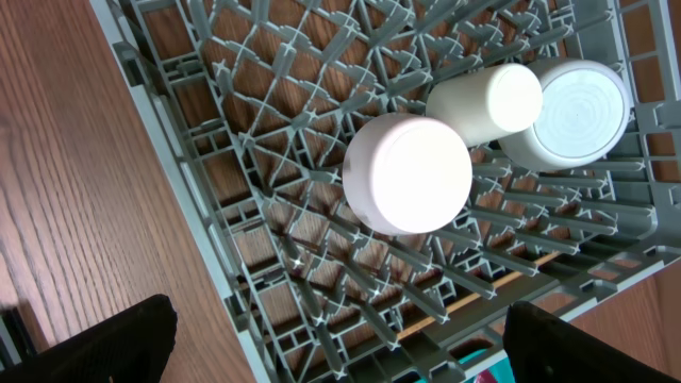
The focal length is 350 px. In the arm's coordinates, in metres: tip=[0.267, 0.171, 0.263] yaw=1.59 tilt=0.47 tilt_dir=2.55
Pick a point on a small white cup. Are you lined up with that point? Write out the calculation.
Small white cup: pixel (408, 170)
Spot straight below the gripper: (266, 206)
Gap right in the picture ≈ 0.110 m
Gap up in the picture ≈ 0.038 m
Picture right, in the arm's axes = (cos(yaw), sin(yaw)) = (cos(1.59), sin(1.59)) = (-0.019, 1.000)
Picture up, in the arm's axes = (-sin(yaw), cos(yaw)) = (-1.000, -0.019)
Move = gap right * picture right + gap up * picture up = 0.110 * (-0.019, 1.000) + 0.038 * (-1.000, -0.019) = (-0.040, 0.109) m
Goal = tip + move = (0.267, 0.171) + (-0.040, 0.109) = (0.227, 0.280) m
Length of the move = sqrt((-0.040)^2 + 0.109^2) = 0.116 m
Lined up (within 0.02 m)? 0.116 >= 0.02, so no
